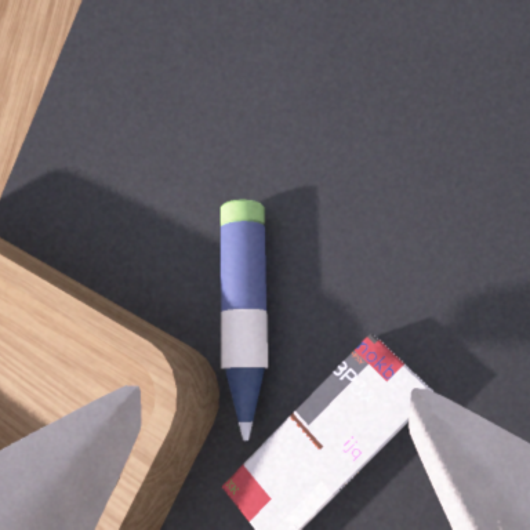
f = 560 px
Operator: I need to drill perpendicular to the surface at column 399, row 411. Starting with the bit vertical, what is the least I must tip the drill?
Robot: about 0°
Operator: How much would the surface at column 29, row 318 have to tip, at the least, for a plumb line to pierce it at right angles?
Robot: about 0°
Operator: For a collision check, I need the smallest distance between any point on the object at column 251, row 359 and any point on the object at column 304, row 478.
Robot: about 0.5 cm
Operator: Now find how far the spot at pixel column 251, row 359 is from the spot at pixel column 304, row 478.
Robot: about 4.3 cm
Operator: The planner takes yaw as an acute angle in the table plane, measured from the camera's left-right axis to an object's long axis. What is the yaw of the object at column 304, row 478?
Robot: about 44°
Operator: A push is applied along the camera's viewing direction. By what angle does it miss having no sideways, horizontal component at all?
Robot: about 21°
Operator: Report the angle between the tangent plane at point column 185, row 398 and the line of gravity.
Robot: about 0°
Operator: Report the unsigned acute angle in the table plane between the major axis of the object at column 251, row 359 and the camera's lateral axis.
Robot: about 89°
